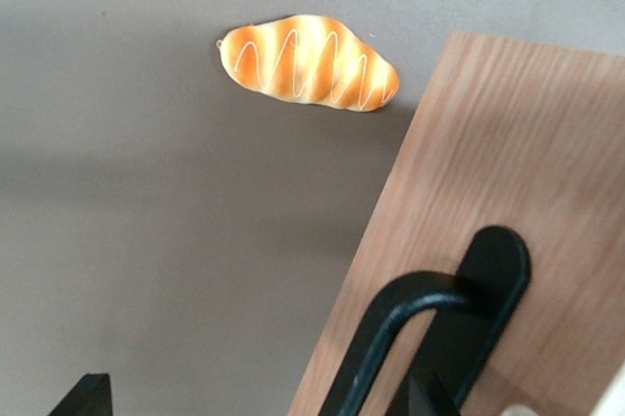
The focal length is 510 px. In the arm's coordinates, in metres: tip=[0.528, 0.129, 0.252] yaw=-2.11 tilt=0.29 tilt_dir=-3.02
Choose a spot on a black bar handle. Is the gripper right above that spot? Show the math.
Black bar handle: pixel (421, 356)
Spot straight below the gripper: (218, 140)
Gap right in the picture ~ 0.057 m
Gap up in the picture ~ -0.008 m
Picture right, in the arm's axes = (cos(yaw), sin(yaw)) = (cos(-2.11), sin(-2.11)) = (-0.513, -0.858)
Picture up, in the arm's axes = (-sin(yaw), cos(yaw)) = (0.858, -0.513)
Move = gap right * picture right + gap up * picture up = 0.057 * (-0.513, -0.858) + (-0.008) * (0.858, -0.513) = (-0.036, -0.045) m
Target = tip + move = (0.528, 0.129) + (-0.036, -0.045) = (0.492, 0.084) m
Length of the move = sqrt((-0.036)**2 + (-0.045)**2) = 0.058 m
Lined up (within 0.02 m)? 0.058 >= 0.02, so no
